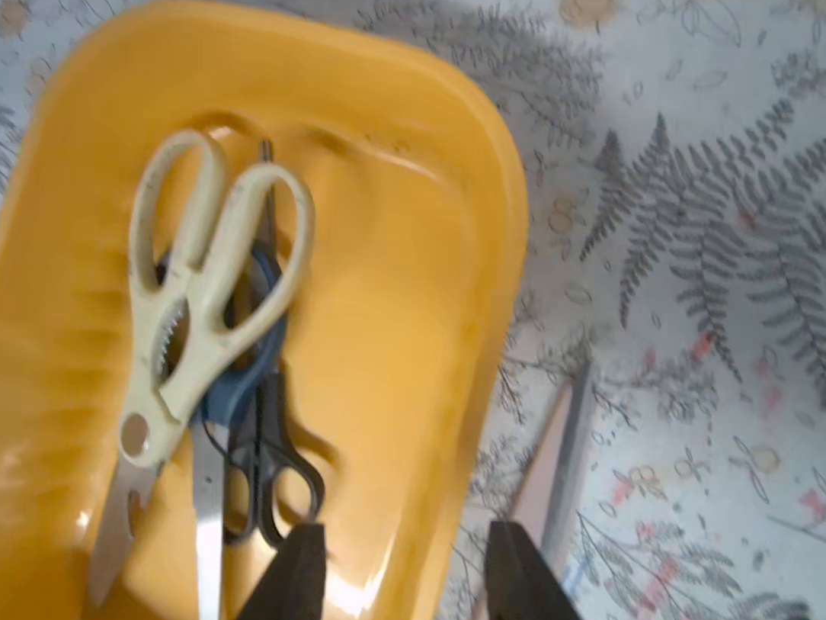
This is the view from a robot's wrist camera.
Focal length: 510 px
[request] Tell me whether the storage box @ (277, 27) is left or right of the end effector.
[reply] With the gripper as reference, the storage box @ (277, 27) sits to the left.
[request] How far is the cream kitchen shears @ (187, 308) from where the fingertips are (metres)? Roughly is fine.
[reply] The Euclidean distance from the gripper fingertips to the cream kitchen shears @ (187, 308) is 0.14m.
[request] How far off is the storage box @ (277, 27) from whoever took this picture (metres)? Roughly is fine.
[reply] From the lens, the storage box @ (277, 27) is about 0.16m away.
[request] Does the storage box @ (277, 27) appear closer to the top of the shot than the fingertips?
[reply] Yes.
